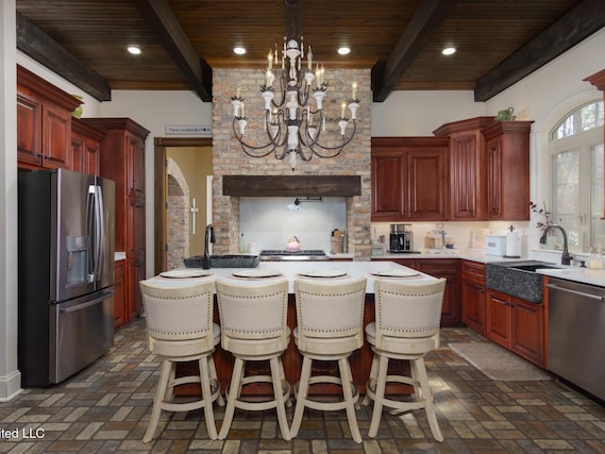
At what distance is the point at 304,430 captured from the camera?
2452 mm

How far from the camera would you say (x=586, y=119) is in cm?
401

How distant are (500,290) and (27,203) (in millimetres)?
4404

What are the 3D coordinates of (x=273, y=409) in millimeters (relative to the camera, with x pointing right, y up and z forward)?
(-201, -1271, 2728)

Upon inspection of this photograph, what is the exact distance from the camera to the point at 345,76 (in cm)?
514

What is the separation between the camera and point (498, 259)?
4551 millimetres

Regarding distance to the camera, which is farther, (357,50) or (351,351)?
(357,50)

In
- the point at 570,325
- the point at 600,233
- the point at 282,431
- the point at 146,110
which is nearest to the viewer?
the point at 282,431

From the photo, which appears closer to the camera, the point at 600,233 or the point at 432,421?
the point at 432,421

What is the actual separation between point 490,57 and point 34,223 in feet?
17.0

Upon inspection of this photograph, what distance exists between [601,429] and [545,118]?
10.7 feet

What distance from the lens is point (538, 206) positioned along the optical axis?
15.2 ft

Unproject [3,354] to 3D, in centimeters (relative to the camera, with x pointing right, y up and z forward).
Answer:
(-223, -95, 287)

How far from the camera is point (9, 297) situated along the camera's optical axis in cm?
289

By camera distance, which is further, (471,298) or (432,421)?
(471,298)

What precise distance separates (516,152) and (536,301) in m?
2.00

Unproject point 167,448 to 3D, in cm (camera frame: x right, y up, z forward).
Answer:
(-78, -128, 225)

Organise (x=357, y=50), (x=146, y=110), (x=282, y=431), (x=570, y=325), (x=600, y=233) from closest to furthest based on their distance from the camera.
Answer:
(x=282, y=431) < (x=570, y=325) < (x=600, y=233) < (x=357, y=50) < (x=146, y=110)

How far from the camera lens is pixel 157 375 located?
131 inches

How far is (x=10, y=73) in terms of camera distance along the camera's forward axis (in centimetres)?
292

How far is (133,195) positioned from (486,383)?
14.8ft

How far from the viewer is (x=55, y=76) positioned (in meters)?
4.62

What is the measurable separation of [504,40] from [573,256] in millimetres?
2425
